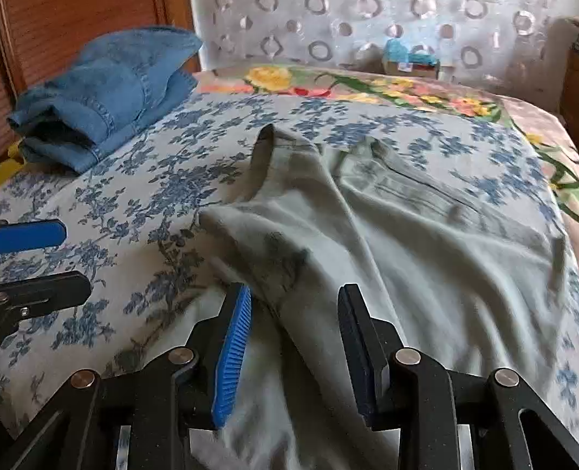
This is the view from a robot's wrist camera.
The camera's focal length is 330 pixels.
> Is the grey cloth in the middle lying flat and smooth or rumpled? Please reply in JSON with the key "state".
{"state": "rumpled"}
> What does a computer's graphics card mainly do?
A graphics card mainly produces the images that are shown on the screen.
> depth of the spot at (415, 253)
About 23.1 cm
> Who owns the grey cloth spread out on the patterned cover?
I can't tell from the photo who owns the grey cloth.
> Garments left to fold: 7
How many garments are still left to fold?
There are 7 garments left to fold.
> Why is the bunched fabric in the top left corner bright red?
The bunched fabric in the top left corner is actually blue, not red.
